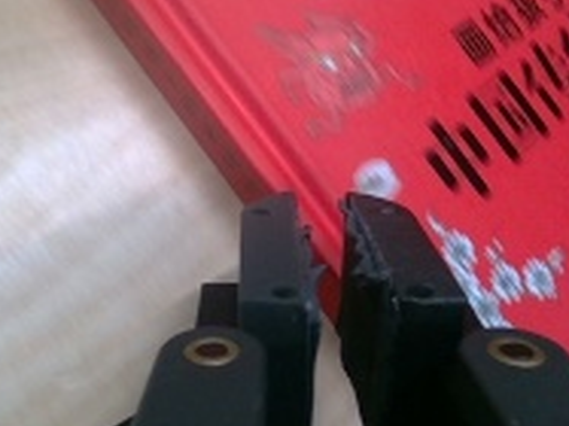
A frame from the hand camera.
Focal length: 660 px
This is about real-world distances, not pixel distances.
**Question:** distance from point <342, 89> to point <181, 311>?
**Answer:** 1.9 in.

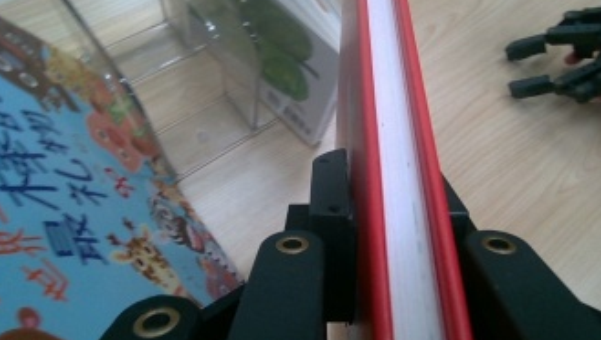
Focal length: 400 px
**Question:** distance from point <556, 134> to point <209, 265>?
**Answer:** 15.0 in.

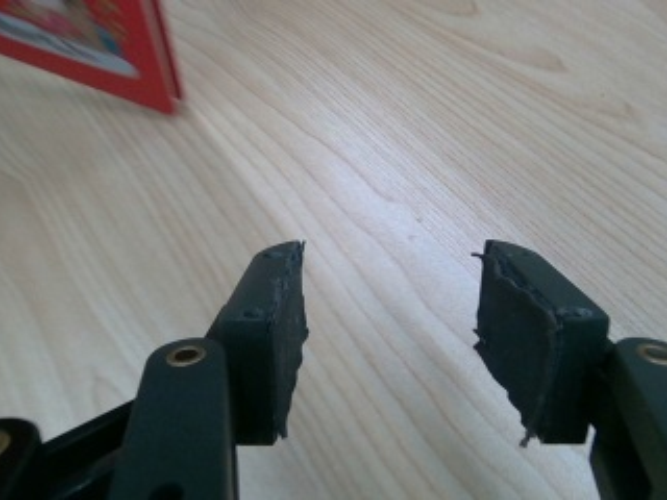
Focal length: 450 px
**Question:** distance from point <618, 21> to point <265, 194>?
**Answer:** 6.7 in.

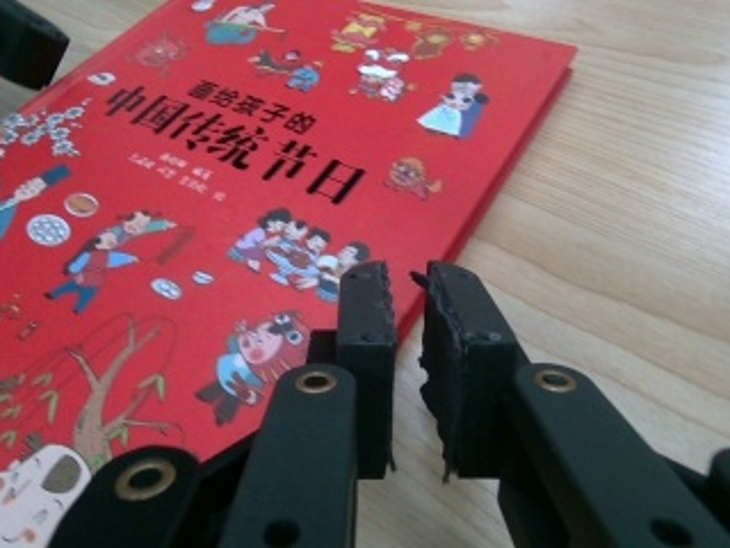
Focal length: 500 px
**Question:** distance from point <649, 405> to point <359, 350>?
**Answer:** 3.1 in.

